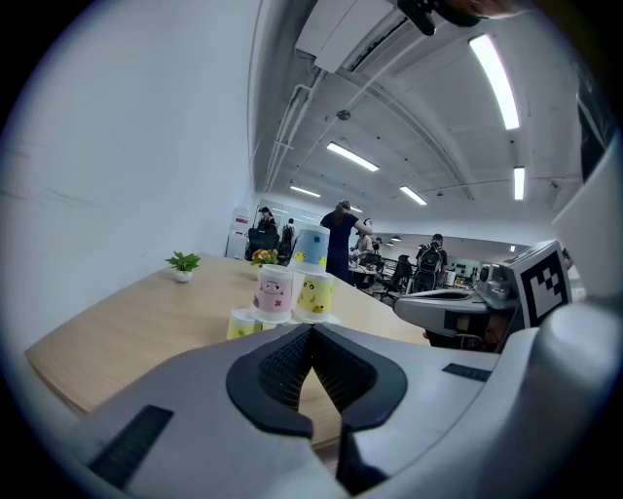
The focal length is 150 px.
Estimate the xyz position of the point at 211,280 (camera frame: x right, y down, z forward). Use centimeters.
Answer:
(-39.0, 11.6, 50.6)

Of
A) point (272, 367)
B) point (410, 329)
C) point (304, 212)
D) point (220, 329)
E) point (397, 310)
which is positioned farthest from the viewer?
point (304, 212)

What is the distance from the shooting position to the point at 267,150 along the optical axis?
3.430 m

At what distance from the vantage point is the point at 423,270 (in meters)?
2.033

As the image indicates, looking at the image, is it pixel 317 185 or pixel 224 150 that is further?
pixel 317 185

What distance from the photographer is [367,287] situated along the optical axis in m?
3.051

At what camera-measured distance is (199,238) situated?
914 millimetres

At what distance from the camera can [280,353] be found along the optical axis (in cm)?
6.7

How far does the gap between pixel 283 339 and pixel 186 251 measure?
3.225ft

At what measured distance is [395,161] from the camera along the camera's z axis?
3336 millimetres

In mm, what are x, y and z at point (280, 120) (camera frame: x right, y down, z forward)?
(-628, -2686, 2404)

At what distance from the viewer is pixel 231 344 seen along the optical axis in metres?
0.065

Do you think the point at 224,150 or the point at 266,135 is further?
the point at 266,135

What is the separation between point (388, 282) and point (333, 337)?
3621mm

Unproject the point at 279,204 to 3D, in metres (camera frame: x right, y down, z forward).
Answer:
(-1.141, -1.685, 5.121)

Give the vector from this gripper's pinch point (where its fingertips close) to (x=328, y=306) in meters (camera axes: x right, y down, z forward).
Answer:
(0.024, 0.050, 0.150)

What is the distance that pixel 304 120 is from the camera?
2634 millimetres

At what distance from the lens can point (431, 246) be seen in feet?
6.581

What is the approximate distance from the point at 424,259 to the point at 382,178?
3.506 metres

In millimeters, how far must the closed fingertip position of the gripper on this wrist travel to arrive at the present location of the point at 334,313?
411

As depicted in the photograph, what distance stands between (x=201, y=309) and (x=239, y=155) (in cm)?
194.7

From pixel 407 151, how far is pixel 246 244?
13.642 ft

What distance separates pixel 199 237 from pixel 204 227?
0.409 feet

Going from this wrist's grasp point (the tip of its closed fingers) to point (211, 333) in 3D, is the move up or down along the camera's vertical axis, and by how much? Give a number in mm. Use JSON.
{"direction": "down", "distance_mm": 116}

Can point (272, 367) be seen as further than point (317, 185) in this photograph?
No

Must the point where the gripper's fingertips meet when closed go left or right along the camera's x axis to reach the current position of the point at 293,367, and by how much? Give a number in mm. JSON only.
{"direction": "left", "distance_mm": 19}

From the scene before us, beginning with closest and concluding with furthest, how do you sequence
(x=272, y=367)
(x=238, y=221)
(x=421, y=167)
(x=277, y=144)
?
(x=272, y=367) < (x=238, y=221) < (x=277, y=144) < (x=421, y=167)
